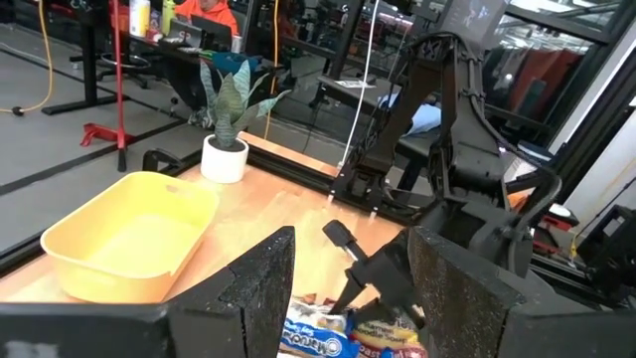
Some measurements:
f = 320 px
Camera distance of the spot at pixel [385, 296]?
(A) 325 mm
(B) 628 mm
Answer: (A) 325 mm
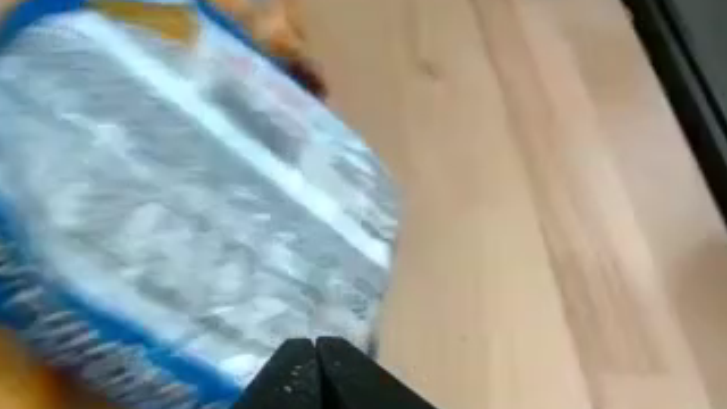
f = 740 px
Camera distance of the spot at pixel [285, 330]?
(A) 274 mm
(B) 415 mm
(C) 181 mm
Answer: (C) 181 mm
